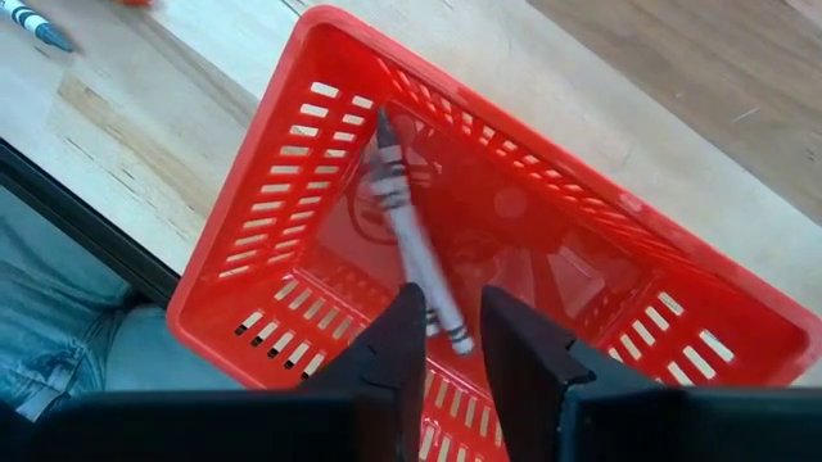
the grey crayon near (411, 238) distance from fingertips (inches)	2
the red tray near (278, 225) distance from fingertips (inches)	3
